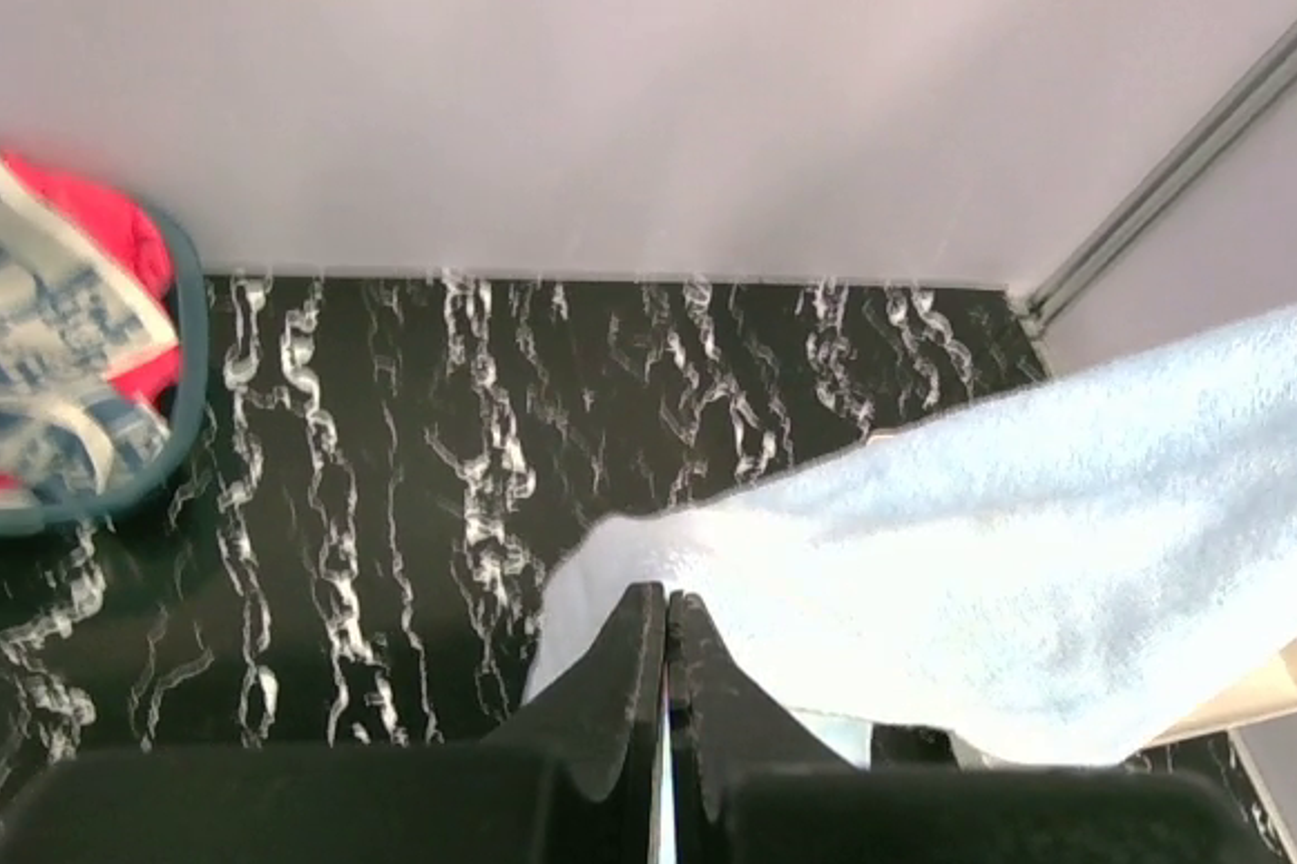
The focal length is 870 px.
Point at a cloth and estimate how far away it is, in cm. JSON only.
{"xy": [70, 344], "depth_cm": 57.5}
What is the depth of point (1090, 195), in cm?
85.3
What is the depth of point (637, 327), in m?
0.775
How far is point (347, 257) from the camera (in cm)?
69.5
